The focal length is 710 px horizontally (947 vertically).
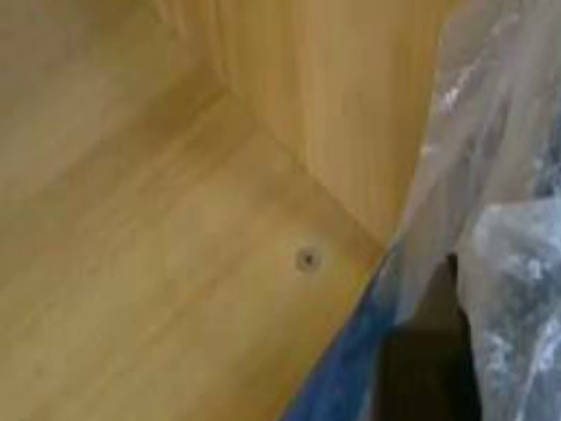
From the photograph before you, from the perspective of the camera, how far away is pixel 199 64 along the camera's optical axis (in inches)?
19.11

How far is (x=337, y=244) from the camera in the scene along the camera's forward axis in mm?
410

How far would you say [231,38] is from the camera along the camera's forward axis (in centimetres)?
44.1

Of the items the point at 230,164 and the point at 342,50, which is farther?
the point at 230,164

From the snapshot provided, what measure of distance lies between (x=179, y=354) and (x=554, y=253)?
0.311m

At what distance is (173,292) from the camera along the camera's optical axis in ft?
1.330

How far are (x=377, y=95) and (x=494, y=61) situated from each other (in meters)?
0.203

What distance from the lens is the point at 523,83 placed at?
0.126 meters

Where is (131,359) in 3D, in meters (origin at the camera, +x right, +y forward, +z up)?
(-0.077, 0.389, -0.060)

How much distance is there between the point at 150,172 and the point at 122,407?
11.7cm

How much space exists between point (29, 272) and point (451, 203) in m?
0.329

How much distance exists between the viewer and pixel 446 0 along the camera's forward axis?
286 mm

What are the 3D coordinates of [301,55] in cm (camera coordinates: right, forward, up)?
(1.3, 38.8, 6.0)

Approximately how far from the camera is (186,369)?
38.2cm

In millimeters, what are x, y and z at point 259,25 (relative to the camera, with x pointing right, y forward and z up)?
(-10, 410, 75)

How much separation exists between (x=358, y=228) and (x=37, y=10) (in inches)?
10.04

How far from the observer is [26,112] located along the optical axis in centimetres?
47.9

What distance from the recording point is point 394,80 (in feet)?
1.099

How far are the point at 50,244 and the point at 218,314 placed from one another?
0.104 m
